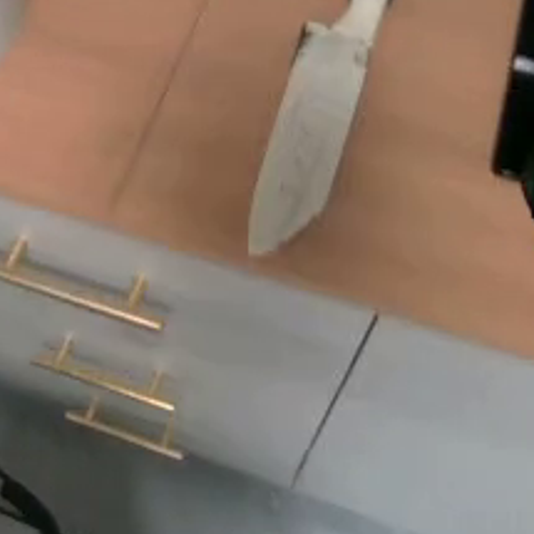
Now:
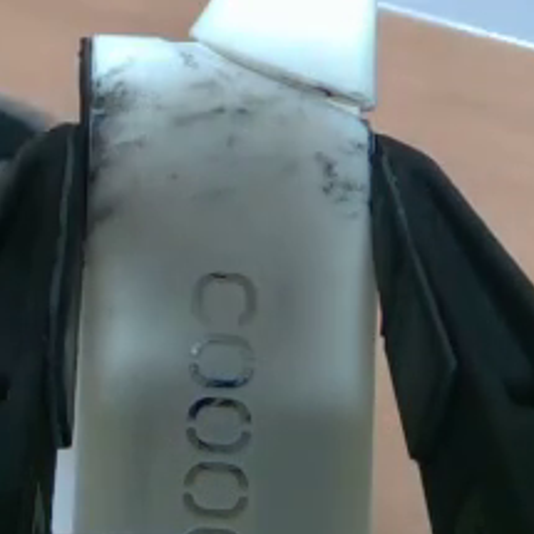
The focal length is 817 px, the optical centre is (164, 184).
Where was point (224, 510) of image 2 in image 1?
out of view
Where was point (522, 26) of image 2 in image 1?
out of view
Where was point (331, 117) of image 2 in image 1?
out of view
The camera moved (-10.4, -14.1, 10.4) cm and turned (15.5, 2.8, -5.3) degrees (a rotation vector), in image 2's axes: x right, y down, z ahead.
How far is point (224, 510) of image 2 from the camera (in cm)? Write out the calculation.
In image 1: out of view, so can't triangulate
Depth ~ 12.7 cm
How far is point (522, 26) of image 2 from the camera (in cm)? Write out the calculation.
In image 1: out of view, so can't triangulate
Depth ~ 67.6 cm
